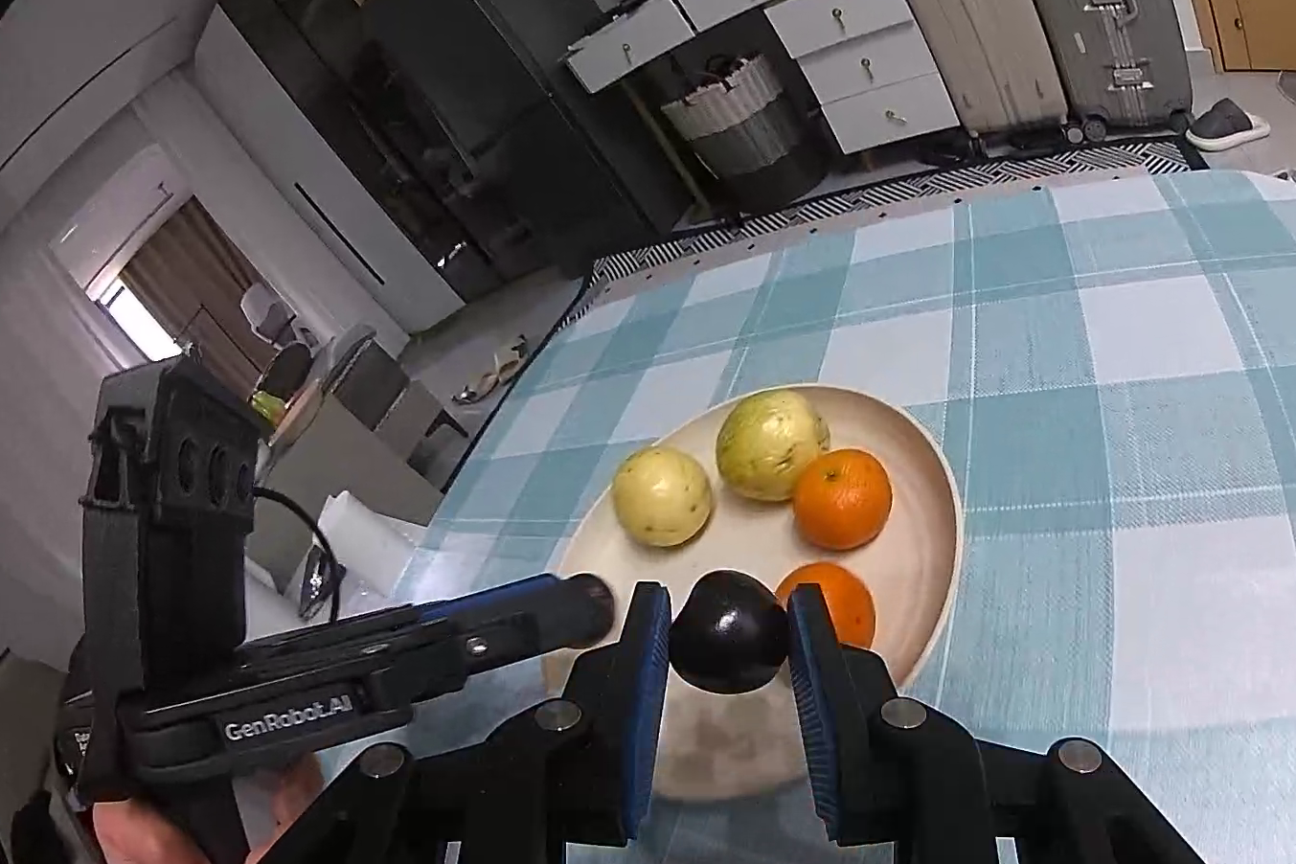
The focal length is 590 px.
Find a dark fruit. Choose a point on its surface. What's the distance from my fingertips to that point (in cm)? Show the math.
Where the fingertips would meet: pixel (730, 622), depth ≈ 12.9 cm
Dark fruit: pixel (733, 625), depth ≈ 11.5 cm
Forward = object depth − fingertip depth = 11.5 − 12.9 = -1.4 cm
Right of the fingertips ≈ 0.0 cm
Down from the fingertips ≈ -0.3 cm
Total distance = √(forward² + right² + down²) = √((-1.4)² + 0.0² + (-0.3)²) = 1.4 cm
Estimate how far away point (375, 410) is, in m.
1.51
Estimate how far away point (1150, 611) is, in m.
0.16
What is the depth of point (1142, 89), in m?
0.93
